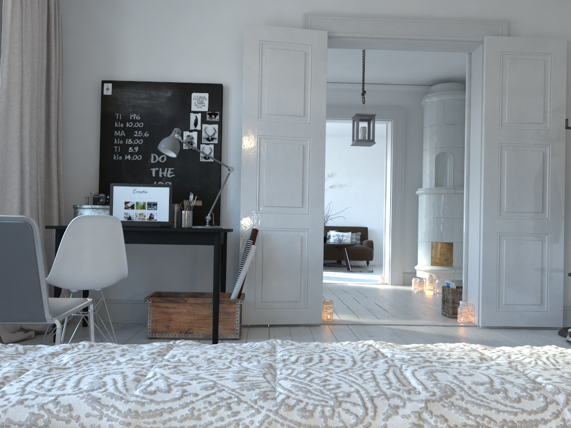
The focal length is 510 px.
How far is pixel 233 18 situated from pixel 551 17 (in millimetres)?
2610

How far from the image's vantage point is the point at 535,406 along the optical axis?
1.70 feet

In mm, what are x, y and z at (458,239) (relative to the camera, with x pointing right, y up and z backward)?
(2244, -330, -6560)

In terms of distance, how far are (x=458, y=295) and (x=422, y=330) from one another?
31.3 inches

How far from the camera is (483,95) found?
162 inches

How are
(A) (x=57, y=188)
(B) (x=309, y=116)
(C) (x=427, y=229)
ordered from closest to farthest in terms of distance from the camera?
(A) (x=57, y=188) → (B) (x=309, y=116) → (C) (x=427, y=229)

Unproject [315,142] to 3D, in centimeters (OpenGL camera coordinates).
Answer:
(24, 57, -402)

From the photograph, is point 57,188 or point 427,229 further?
point 427,229

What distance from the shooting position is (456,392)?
53cm

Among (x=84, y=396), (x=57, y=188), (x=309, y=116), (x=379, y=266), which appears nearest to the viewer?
(x=84, y=396)

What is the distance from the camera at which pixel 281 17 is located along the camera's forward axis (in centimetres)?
412

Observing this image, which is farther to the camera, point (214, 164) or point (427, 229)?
point (427, 229)

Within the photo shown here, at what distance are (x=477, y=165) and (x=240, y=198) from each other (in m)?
1.98

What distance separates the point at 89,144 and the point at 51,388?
150 inches

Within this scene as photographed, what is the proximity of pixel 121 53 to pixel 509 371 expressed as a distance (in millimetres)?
4085

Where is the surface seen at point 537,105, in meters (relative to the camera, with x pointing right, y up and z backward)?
(2.02, 0.87, -4.09)

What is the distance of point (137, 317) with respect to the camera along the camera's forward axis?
13.1ft

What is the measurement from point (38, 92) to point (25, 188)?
728mm

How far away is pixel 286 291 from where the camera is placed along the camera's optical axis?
12.9 ft

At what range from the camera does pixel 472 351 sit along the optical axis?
0.70 metres

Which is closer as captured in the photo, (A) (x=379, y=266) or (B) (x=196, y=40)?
(B) (x=196, y=40)

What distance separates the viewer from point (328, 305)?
4.15m

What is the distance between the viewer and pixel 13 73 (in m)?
3.23
